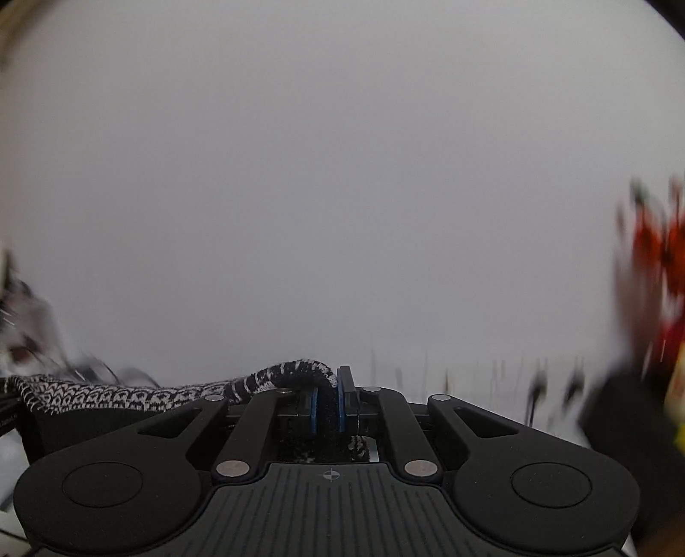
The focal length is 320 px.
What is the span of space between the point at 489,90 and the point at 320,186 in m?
0.261

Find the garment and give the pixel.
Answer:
[129, 396]

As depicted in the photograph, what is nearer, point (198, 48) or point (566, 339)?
point (198, 48)

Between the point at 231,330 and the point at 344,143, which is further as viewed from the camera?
the point at 231,330

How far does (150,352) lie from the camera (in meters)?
0.493

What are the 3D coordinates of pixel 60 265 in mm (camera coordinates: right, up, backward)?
(-520, 61, -459)

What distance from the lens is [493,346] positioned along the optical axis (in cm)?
42.0

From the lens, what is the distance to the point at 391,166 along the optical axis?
1.172 feet

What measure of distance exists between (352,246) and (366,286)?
0.181ft

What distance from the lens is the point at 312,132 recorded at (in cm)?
35.1

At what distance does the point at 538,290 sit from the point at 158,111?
60.7 cm

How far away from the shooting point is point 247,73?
0.331 m

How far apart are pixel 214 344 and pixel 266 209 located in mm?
221

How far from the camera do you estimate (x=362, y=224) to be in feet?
1.262

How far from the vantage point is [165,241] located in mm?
422

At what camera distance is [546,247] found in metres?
0.372

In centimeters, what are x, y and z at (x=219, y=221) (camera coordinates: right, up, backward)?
(-14.4, 10.1, -40.3)
